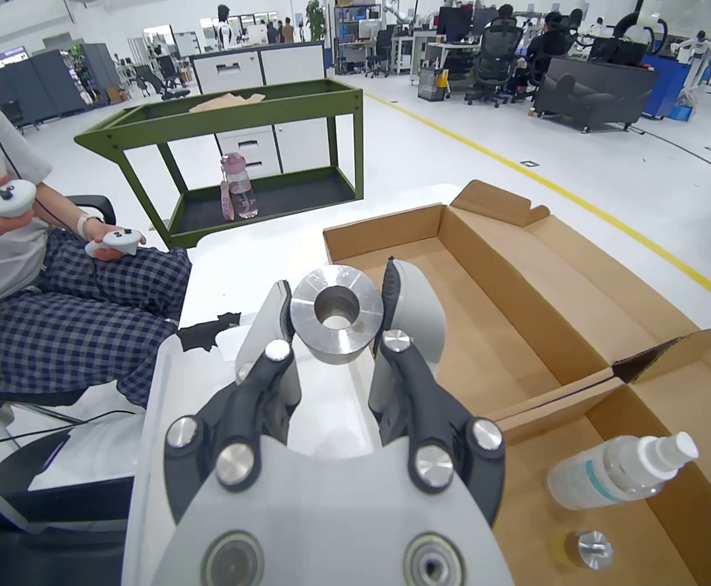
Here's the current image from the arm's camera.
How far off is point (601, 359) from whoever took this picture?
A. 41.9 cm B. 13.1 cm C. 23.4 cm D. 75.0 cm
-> C
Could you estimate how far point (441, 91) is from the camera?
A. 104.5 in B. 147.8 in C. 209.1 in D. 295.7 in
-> B
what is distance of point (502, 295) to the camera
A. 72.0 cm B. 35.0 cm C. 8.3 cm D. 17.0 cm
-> B
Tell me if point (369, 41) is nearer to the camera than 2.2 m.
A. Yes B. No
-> B
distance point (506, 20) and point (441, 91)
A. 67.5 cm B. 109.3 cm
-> B
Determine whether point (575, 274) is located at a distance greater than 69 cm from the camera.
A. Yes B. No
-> B
